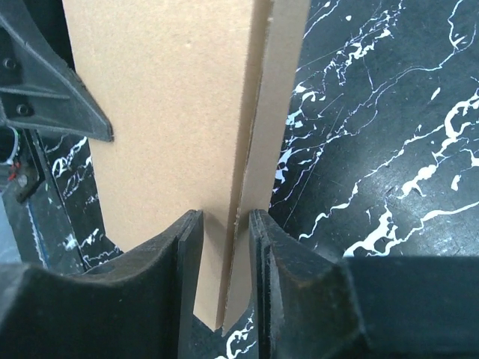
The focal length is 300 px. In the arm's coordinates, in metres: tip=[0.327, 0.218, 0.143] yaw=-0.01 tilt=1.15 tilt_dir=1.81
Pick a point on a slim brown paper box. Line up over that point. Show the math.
Slim brown paper box: pixel (170, 67)
Going straight down, the gripper lands at: (224, 215)
Error right in the image ≈ -0.004 m
Error up in the image ≈ 0.062 m
Image right, in the arm's axes = (cos(yaw), sin(yaw)) = (cos(-0.01), sin(-0.01)) = (1.000, -0.010)
Image up, in the arm's axes = (-sin(yaw), cos(yaw)) = (0.010, 1.000)
Move = error right × image right + error up × image up = -0.004 × (1.000, -0.010) + 0.062 × (0.010, 1.000) = (-0.003, 0.062) m
Goal = tip + move = (0.327, 0.218) + (-0.003, 0.062) = (0.324, 0.280) m
Distance to move = √((-0.003)² + 0.062²) = 0.062 m
Lined up already (within 0.02 m)? 0.062 ≥ 0.02, so no
